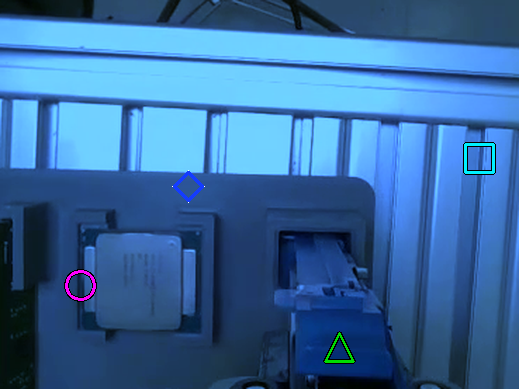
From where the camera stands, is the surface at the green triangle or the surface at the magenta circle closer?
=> the surface at the green triangle
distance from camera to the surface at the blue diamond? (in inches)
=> 10 inches
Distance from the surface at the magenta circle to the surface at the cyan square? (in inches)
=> 7 inches
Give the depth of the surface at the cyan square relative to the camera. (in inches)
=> 10 inches
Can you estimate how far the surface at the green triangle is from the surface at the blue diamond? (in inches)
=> 6 inches
